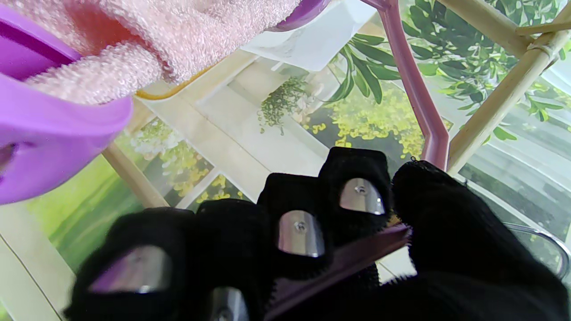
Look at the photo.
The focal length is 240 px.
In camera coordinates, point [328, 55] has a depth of 0.403 m.
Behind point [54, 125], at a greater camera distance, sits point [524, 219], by 0.255 m.
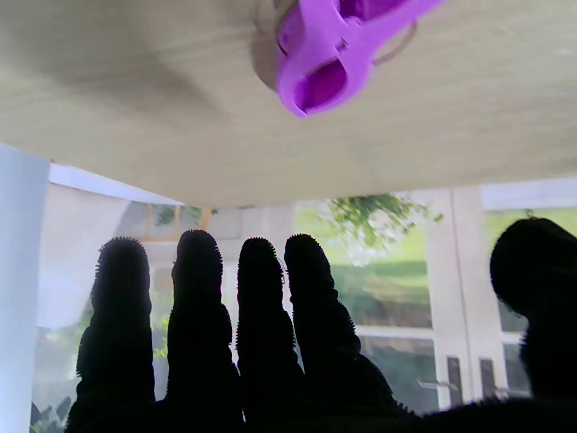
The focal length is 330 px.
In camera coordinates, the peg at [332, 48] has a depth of 0.158 m.
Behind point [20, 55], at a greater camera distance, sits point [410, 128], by 0.098 m.
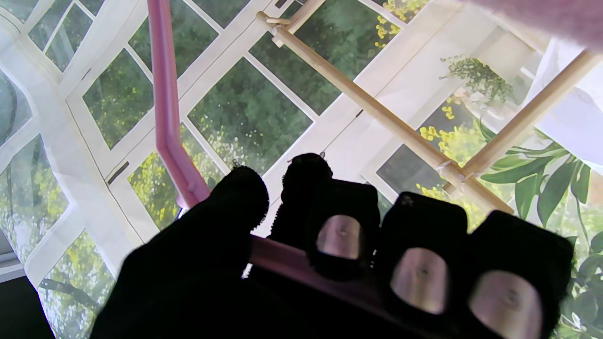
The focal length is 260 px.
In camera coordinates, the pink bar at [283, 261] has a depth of 0.074 m.
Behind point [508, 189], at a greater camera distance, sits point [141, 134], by 0.172 m.
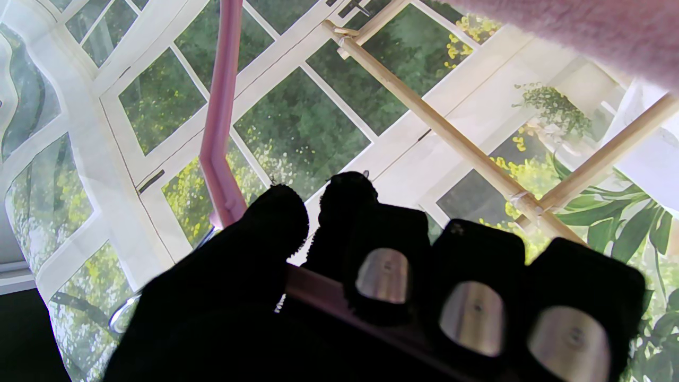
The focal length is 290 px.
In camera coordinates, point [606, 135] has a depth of 0.390 m.
